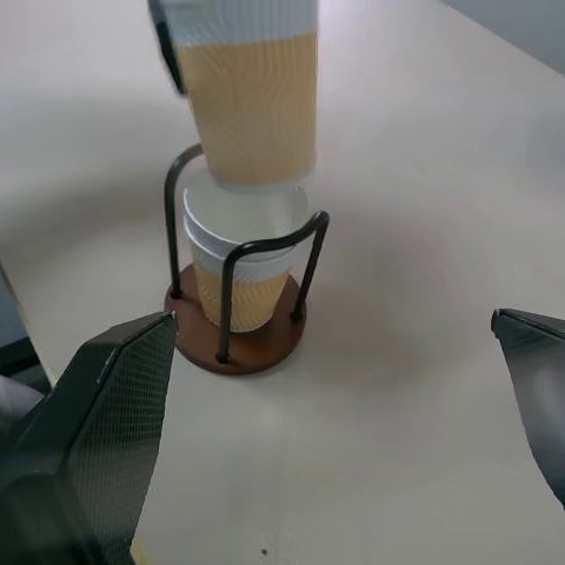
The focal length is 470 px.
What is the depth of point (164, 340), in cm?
9.4
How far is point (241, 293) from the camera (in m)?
0.27
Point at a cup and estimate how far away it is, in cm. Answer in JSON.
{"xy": [246, 52], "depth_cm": 16.9}
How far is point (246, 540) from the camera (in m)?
0.26
